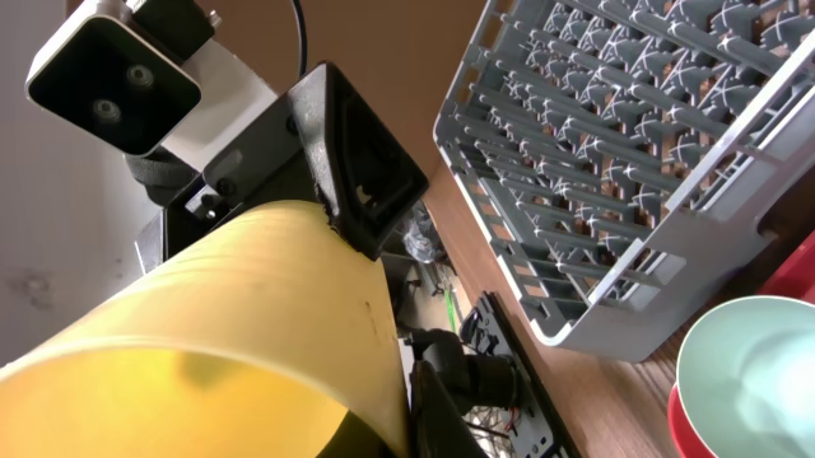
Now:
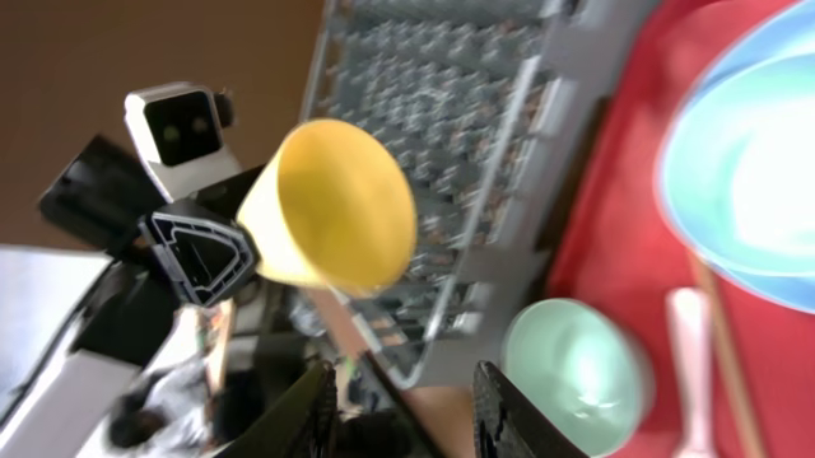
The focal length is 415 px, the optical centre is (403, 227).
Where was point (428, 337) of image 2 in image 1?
[589, 301]
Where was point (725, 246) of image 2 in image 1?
out of view
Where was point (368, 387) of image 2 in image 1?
[488, 328]
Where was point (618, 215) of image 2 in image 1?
out of view
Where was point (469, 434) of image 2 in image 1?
[598, 411]
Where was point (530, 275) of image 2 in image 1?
[737, 258]
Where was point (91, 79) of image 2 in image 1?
out of view
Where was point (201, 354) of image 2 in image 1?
hidden
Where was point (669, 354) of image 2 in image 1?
out of view
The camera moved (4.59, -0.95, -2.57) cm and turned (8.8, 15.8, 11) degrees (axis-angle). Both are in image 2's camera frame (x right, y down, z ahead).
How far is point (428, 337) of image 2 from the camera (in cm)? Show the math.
Same point in image 1: (589, 301)
Lens distortion: small
Without the rotation = (589, 301) rotated by (-8.8, -15.8, -11) degrees = (484, 335)
Shift in x = 484 − 428 = 56 px
Pixels from centre = 484 − 403 = 81 px
Depth = (focal length × move right − pixels from centre × move ahead) ÷ shift = (415 × 4.59 − 81 × (-2.57)) ÷ 56 = (1904.85 − (-208.17)) ÷ 56 = 2113.02 ÷ 56 = 37.7 cm
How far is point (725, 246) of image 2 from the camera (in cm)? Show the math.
Same point in image 1: out of view, so can't triangulate
Depth ≈ 27.0 cm
